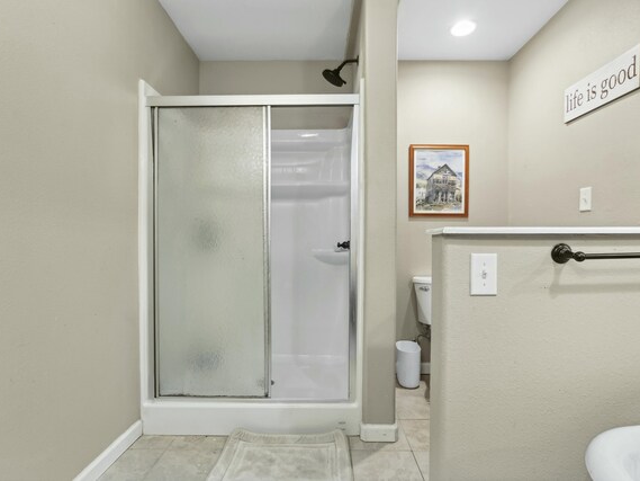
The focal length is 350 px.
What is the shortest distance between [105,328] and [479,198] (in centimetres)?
258

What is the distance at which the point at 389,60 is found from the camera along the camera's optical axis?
5.81 ft

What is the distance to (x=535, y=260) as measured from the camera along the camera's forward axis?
1.06m

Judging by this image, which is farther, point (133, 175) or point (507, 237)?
point (133, 175)

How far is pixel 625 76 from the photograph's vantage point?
1644mm

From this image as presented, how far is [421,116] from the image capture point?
2.71m

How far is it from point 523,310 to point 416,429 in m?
1.18

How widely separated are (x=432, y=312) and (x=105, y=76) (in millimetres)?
1688

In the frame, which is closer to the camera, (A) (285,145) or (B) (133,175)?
(B) (133,175)

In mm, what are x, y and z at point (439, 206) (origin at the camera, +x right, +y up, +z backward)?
(922, 261, -2705)

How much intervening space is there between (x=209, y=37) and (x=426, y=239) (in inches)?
83.7

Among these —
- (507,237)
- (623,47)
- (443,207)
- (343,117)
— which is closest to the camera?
(507,237)

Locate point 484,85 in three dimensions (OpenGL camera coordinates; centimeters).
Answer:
(128, 121, -272)

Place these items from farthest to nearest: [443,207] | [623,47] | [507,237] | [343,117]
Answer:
1. [443,207]
2. [343,117]
3. [623,47]
4. [507,237]

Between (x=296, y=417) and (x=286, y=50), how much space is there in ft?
8.07

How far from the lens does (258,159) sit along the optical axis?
6.21 feet

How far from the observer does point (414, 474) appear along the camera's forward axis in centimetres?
153

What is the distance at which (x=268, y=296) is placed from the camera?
192cm

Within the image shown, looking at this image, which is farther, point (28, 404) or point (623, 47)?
point (623, 47)

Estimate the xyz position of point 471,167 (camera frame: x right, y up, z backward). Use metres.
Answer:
(1.18, 0.57, -2.72)

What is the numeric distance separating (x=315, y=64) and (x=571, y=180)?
1980 mm

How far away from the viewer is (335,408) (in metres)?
1.84

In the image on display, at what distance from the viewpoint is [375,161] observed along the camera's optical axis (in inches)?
69.8
